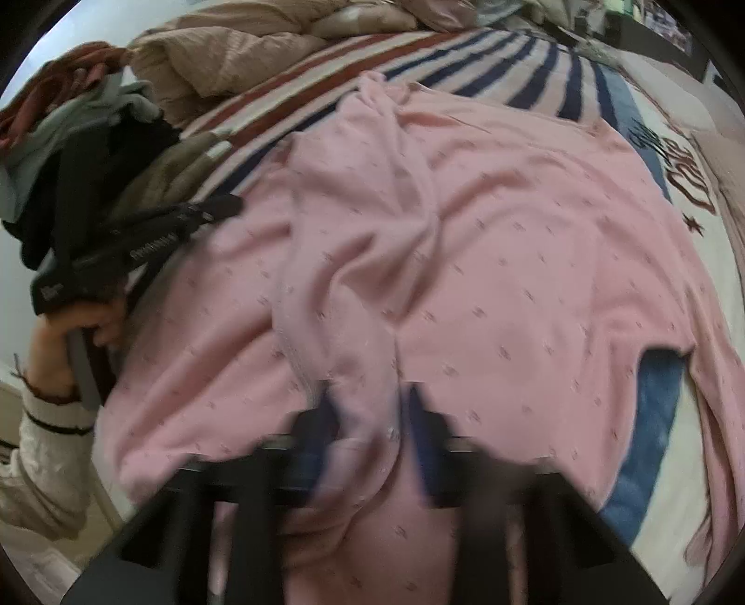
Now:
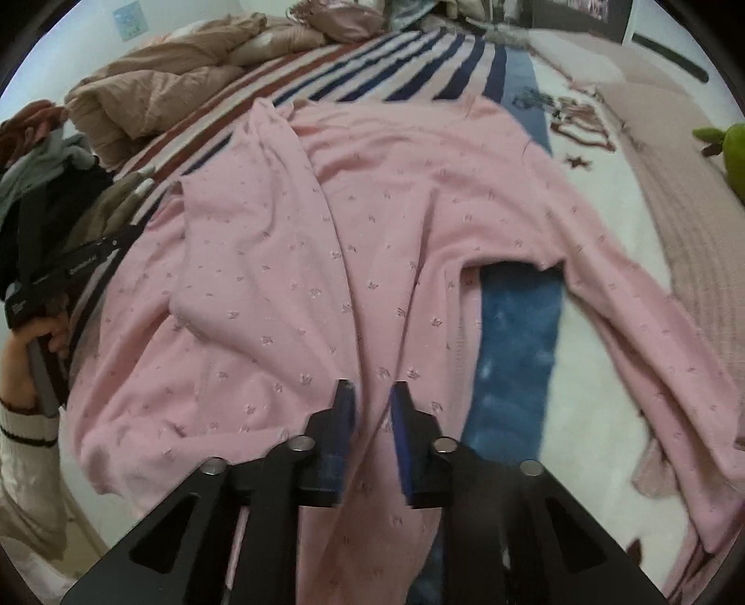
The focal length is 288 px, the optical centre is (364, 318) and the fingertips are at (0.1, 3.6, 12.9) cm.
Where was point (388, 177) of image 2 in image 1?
[551, 209]
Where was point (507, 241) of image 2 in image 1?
[664, 323]
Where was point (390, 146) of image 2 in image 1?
[543, 168]
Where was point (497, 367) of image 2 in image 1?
[634, 449]
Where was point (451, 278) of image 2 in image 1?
[629, 361]
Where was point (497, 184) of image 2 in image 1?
[650, 248]
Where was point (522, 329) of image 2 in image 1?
[655, 411]
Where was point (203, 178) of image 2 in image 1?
[319, 146]
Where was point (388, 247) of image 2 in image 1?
[560, 302]
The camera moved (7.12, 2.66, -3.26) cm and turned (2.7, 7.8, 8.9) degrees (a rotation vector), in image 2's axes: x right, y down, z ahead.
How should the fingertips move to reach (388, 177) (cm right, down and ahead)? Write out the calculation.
Same point in image 1: (551, 209)
Lens distortion: too large to triangulate
Estimated depth ≈ 20.3 cm
Right of the camera ≈ 1.8 cm
Down from the camera ≈ -10.9 cm
Offset = (right, down, depth) - fingertips = (1.8, -10.9, 20.3) - (0.1, 3.6, 12.9) = (1.7, -14.5, 7.4) cm
Between the fingers? no
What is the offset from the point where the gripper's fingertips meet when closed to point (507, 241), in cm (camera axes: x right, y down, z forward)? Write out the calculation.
Same point in image 1: (664, 323)
Lens distortion: too large to triangulate
Estimated depth ≈ 15.2 cm
Right of the camera ≈ 8.5 cm
Down from the camera ≈ -4.6 cm
Offset = (right, down, depth) - fingertips = (8.5, -4.6, 15.2) - (0.1, 3.6, 12.9) = (8.4, -8.2, 2.3) cm
Between the fingers? no
